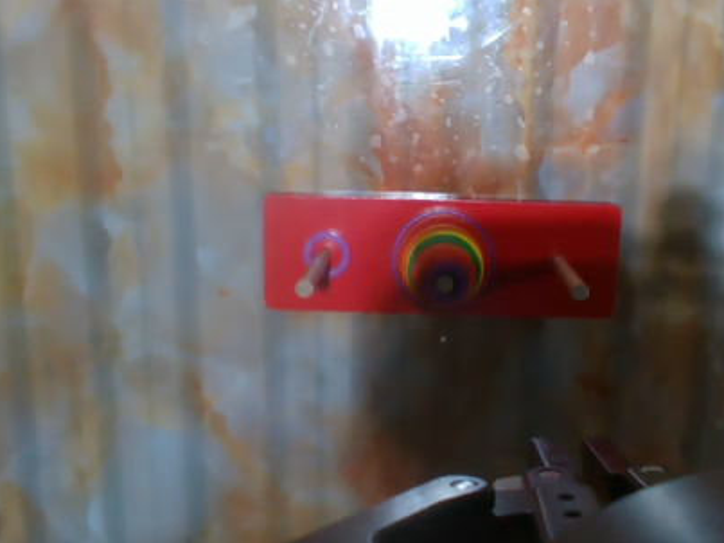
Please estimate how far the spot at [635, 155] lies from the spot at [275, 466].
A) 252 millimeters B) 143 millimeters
A)
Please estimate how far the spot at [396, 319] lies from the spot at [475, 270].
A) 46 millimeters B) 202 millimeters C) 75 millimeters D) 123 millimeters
C)
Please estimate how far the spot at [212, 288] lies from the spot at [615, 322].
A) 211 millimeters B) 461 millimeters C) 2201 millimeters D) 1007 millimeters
A)
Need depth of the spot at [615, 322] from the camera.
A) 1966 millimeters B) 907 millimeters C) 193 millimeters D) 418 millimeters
D)
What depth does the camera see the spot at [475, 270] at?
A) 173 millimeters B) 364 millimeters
B)
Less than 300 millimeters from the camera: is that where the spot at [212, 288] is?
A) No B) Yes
A)
